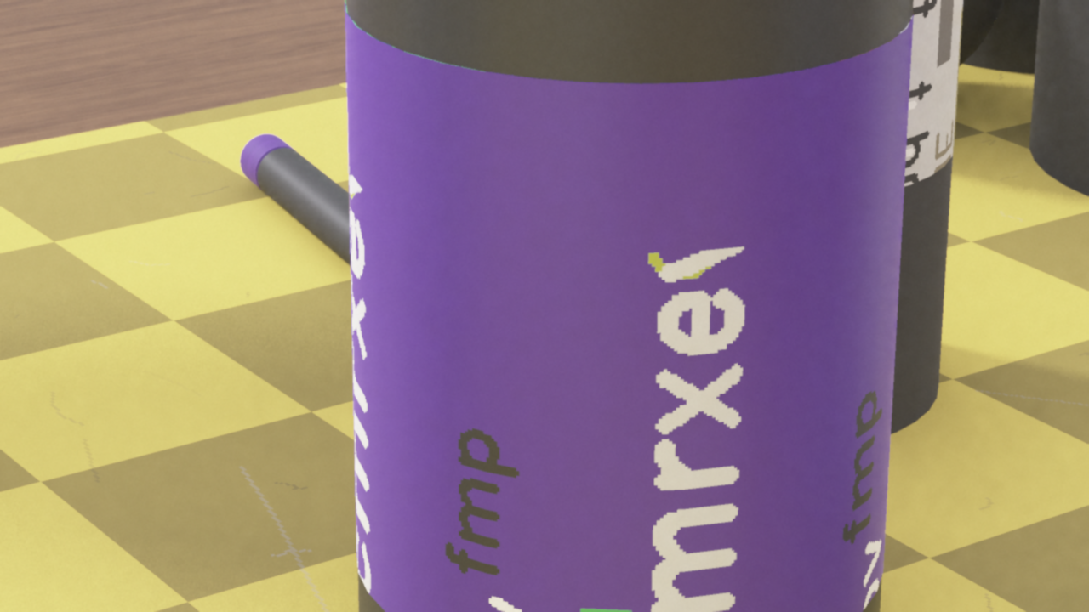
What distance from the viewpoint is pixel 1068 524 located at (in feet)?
1.328

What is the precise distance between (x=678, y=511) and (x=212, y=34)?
280.6cm

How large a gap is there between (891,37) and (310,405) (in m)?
0.150

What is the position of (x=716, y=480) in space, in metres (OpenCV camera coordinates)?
(0.020, 0.020, 0.324)

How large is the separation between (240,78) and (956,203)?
244.4cm

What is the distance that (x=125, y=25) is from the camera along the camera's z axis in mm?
3119

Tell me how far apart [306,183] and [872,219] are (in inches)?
7.99

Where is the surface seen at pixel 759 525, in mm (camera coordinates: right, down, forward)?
(25, 25, 328)

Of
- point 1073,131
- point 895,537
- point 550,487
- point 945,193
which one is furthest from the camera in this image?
point 1073,131

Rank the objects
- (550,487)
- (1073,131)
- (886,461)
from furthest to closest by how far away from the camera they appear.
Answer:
(1073,131), (886,461), (550,487)

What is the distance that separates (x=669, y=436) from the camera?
12.62 inches

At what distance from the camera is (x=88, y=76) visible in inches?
115.78

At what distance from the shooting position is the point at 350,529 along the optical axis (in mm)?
402

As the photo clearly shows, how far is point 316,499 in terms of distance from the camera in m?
0.411

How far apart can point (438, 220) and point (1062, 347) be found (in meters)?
0.177

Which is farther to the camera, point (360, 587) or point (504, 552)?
point (360, 587)

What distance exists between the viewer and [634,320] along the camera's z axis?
315 millimetres

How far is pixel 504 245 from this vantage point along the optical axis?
0.315m

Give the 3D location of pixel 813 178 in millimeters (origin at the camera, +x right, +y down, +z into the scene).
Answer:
(30, -14, 316)

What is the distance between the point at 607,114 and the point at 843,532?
64 mm

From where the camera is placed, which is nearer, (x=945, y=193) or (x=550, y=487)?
(x=550, y=487)

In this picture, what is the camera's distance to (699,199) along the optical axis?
0.310 meters
